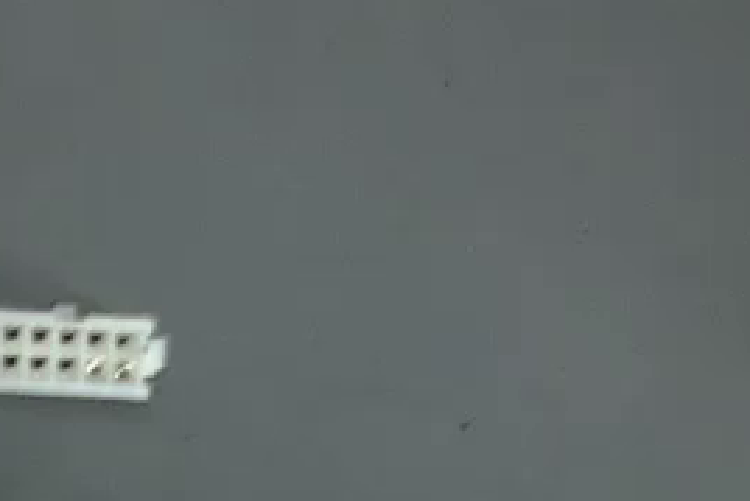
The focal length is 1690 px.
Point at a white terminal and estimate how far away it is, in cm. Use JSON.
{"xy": [34, 354], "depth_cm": 24.7}
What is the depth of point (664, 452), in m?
0.283
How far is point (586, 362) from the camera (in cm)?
27.9
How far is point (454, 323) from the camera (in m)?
0.276
